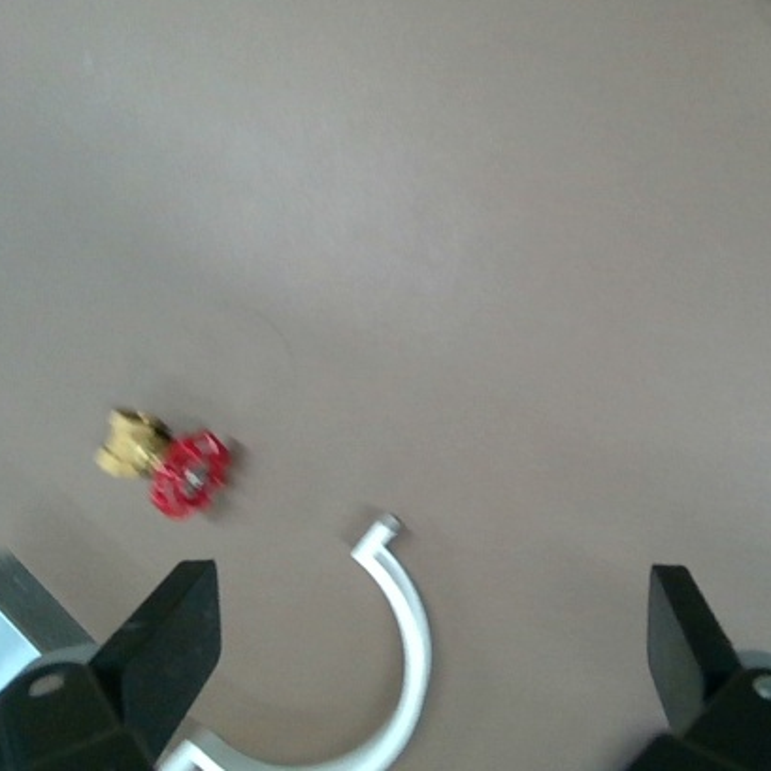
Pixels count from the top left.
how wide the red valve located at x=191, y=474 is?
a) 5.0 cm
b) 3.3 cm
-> a
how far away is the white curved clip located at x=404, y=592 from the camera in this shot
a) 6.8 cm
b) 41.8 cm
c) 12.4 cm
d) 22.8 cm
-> b
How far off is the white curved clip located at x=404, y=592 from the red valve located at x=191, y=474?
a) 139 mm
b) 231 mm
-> a
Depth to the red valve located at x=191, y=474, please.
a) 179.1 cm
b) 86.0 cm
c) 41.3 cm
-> c
